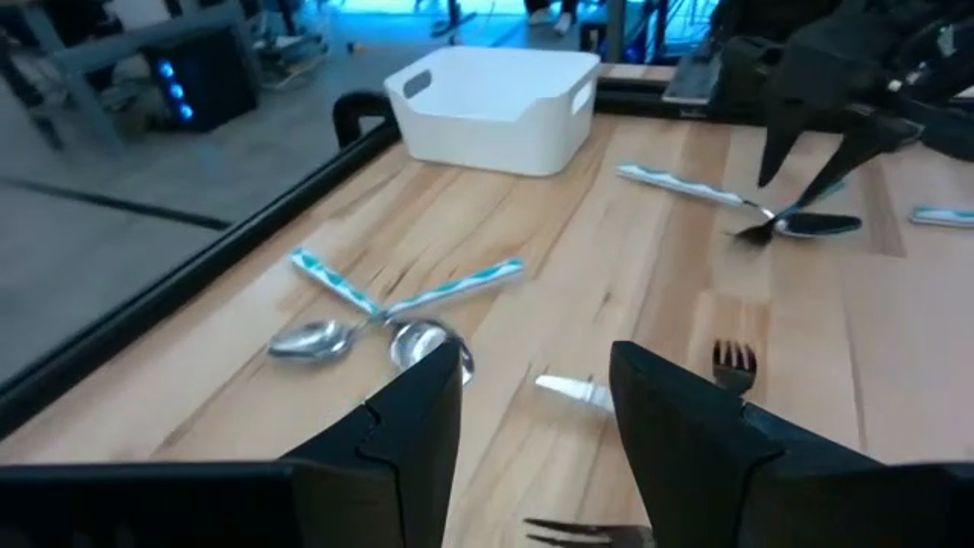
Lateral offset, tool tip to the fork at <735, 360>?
About 12.8 centimeters right.

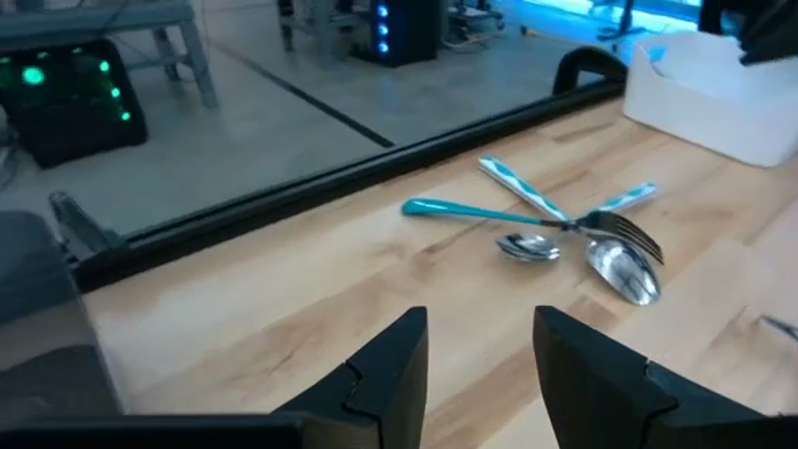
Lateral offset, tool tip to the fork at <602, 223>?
About 11.0 centimeters right.

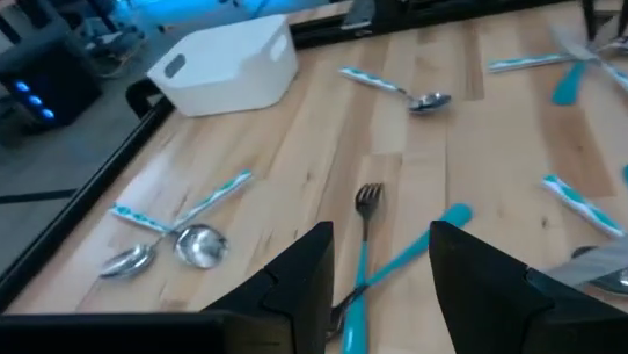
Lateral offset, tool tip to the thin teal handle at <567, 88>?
About 21.9 centimeters right.

